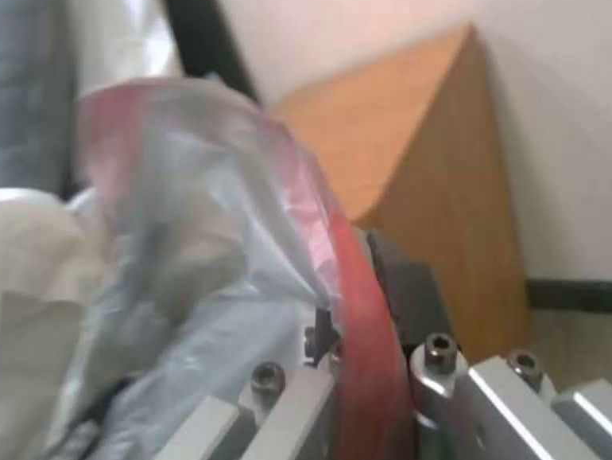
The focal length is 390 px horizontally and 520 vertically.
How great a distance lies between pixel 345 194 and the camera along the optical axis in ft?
1.332

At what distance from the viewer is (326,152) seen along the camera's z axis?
0.515 meters

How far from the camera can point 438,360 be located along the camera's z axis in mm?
92

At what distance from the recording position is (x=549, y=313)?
0.701 m

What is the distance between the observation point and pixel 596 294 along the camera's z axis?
64.0 cm
